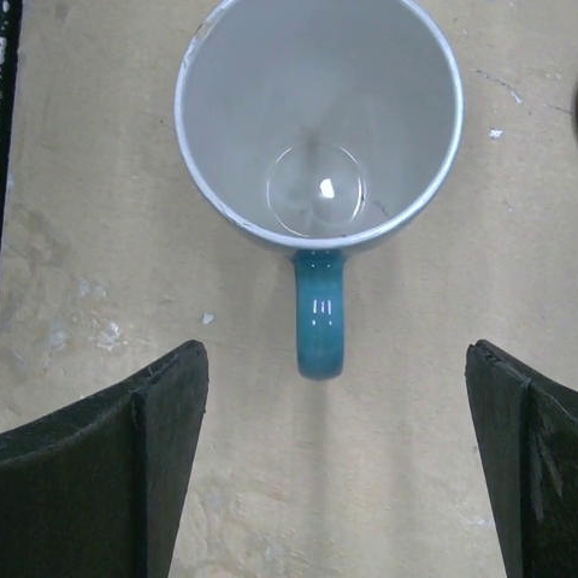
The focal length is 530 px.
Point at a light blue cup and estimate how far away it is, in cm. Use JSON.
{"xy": [305, 198], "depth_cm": 24.8}
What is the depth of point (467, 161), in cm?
25.5
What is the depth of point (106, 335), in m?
0.239
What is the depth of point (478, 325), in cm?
25.0
